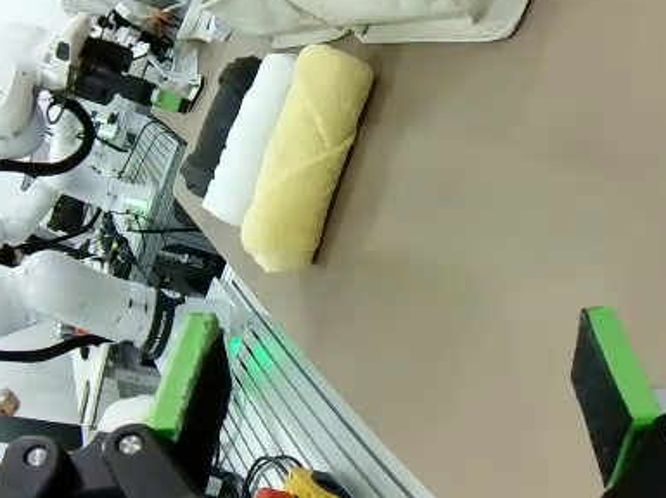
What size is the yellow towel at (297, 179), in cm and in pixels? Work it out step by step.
Actual span ≈ 22.1 cm
Opposite edges: (267, 270), (341, 52)
Span in the image = sqrt((341 - 267)^2 + (270 - 52)^2) = 230 px
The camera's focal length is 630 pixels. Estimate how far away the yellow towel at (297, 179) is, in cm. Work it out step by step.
Distance = focal length * actual span / span in the image = 630 * 22.1 / 230 = 60.5 cm
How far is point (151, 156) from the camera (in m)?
2.36
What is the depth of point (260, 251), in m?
0.58
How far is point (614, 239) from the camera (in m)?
0.34
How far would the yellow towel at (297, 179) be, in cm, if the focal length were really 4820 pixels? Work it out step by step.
Distance = focal length * actual span / span in the image = 4820 * 22.1 / 230 = 463.1 cm
